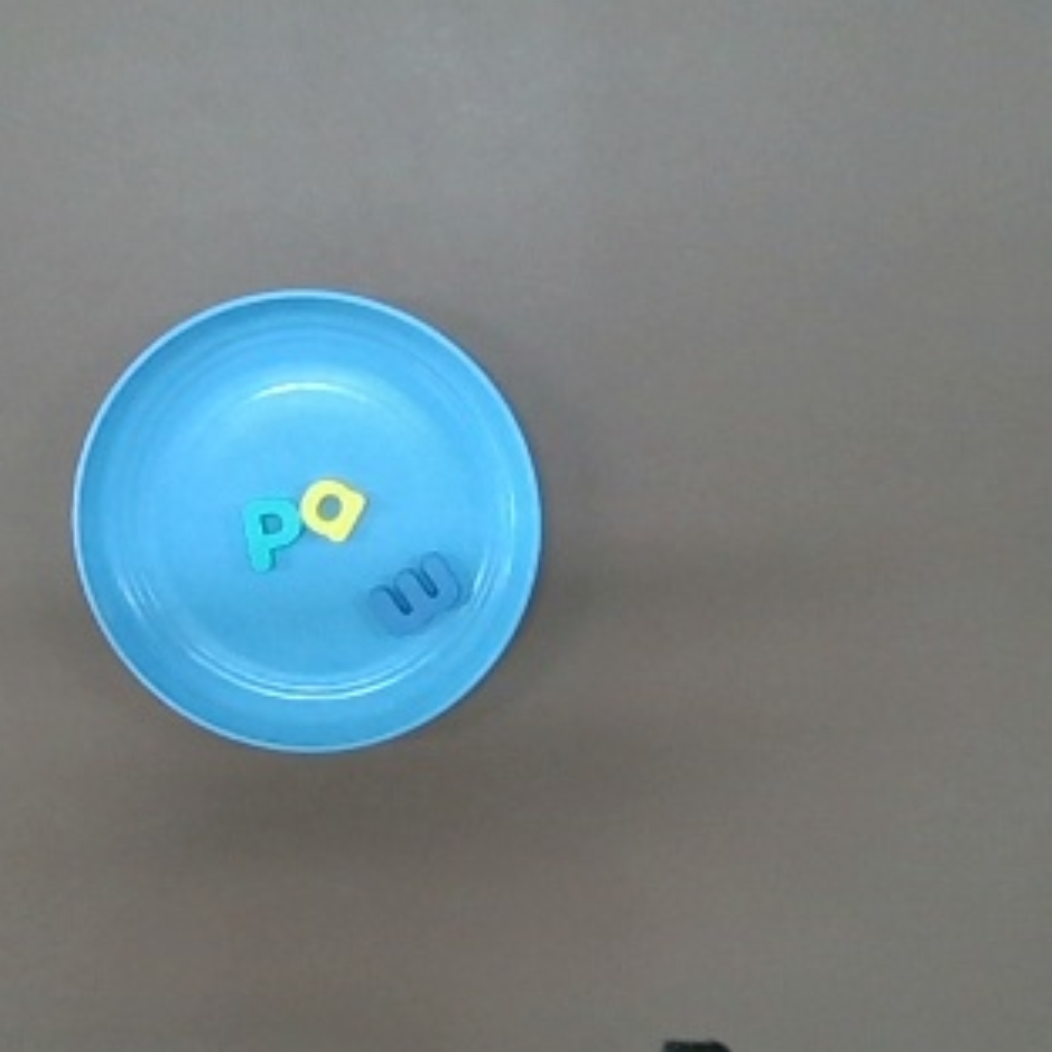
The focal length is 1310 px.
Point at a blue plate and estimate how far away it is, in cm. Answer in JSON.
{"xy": [304, 472], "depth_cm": 56.5}
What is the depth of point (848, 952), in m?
0.608
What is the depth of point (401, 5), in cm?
53.0
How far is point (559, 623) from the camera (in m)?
0.581
